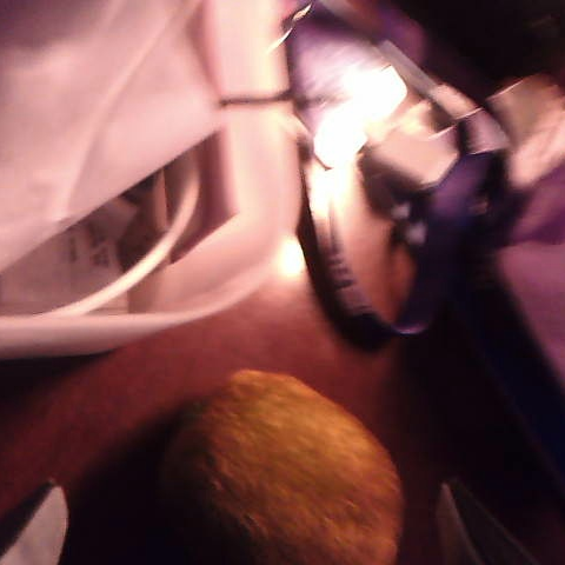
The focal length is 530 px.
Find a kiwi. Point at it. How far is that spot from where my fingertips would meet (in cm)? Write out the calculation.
Where the fingertips would meet: at (253, 489), depth ~ 9.6 cm
Kiwi: at (277, 477), depth ~ 12.9 cm
Ahead = object depth - fingertip depth = 12.9 - 9.6 = 3.3 cm
Right of the fingertips ~ 0.3 cm
Down from the fingertips ~ 1.0 cm
Total distance = sqrt(ahead**2 + right**2 + down**2) = sqrt(3.3**2 + 0.3**2 + 1.0**2) = 3.5 cm
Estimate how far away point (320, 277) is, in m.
0.211
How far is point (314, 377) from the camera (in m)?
0.202
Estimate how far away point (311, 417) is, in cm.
14.1
